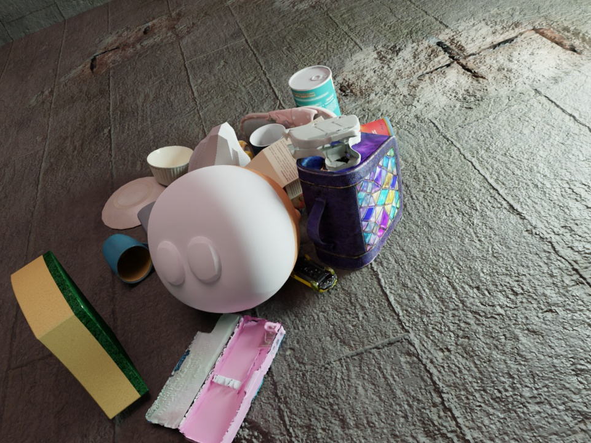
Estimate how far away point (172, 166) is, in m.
1.35
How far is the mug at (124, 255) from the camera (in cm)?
119.7
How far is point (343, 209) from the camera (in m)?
0.95
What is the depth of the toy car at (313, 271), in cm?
102.2
